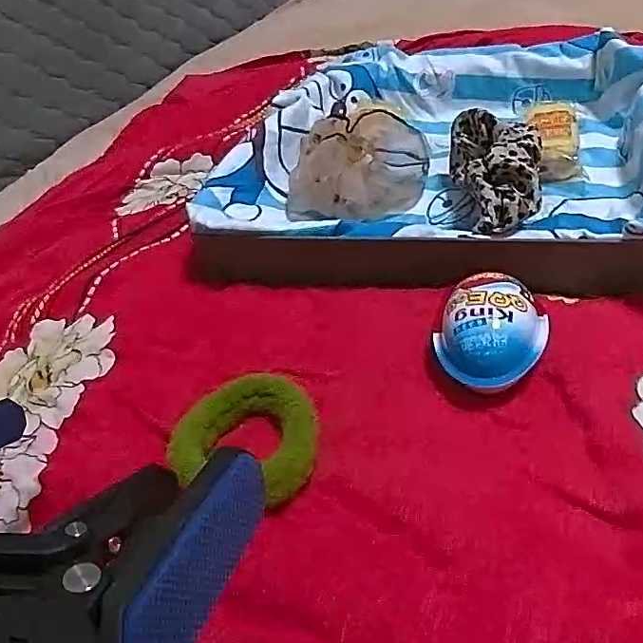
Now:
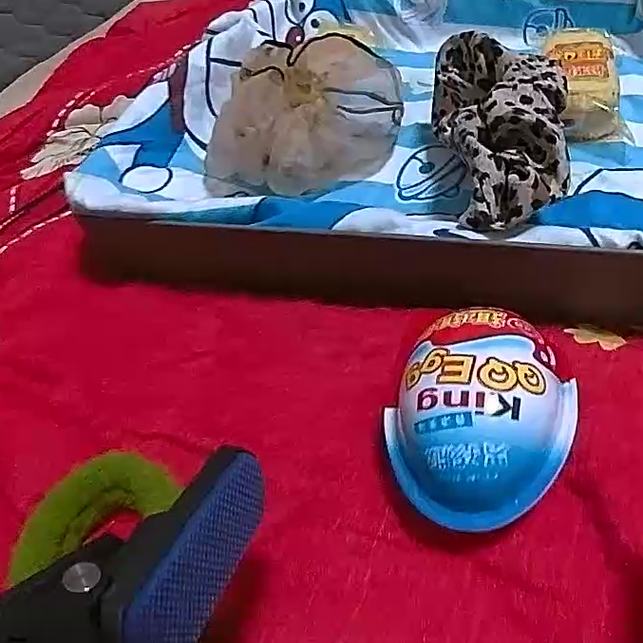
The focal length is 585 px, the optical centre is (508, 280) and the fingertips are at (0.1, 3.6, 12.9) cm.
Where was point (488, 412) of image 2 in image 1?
[495, 317]
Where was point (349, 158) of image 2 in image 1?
[392, 197]
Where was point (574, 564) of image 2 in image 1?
[549, 415]
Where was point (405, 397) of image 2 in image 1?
[446, 319]
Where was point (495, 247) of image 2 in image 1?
[495, 242]
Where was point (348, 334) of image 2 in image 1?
[402, 303]
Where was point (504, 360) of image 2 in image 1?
[504, 293]
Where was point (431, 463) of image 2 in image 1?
[464, 347]
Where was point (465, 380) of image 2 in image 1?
[482, 302]
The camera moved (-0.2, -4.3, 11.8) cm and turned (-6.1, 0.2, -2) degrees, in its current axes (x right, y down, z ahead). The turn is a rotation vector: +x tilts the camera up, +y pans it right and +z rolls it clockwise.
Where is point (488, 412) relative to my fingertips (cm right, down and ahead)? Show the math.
Same point in image 1: (495, 317)
Lens distortion: small
Without the rotation = (495, 317) rotated by (6.1, -0.2, 2) degrees = (493, 254)
Parallax in y = 254 - 412 = -158 px
Pixels from centre = 254 - 280 = -26 px
Depth = (focal length · move down - pixels from centre · move ahead) / parallax = (585 · (-4.3) - (-26) · 11.8) / (-158) = (-2515.5 - (-306.8)) / (-158) = -2208.7 / (-158) = 14.0 cm
Right of the camera = (x - centre x) · depth / focal length = (488 - 508) · 14.0 / 585 = -0.5 cm
Down from the camera = (y - centre y) · depth / focal length = (412 - 280) · 14.0 / 585 = 3.2 cm
From the fingertips = (right, down, depth) - fingertips = (-0.5, 3.2, 14.0) - (0.1, 3.6, 12.9) = (-0.6, -0.4, 1.1) cm
Between the fingers? maybe
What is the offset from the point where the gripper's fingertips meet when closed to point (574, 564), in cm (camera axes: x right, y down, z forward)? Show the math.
Same point in image 1: (549, 415)
Lens distortion: too large to triangulate
Estimated depth ≈ 14.4 cm
Right of the camera ≈ 1.8 cm
Down from the camera ≈ 7.7 cm
From the fingertips = (right, down, depth) - fingertips = (1.8, 7.7, 14.4) - (0.1, 3.6, 12.9) = (1.7, 4.1, 1.5) cm
Between the fingers? no
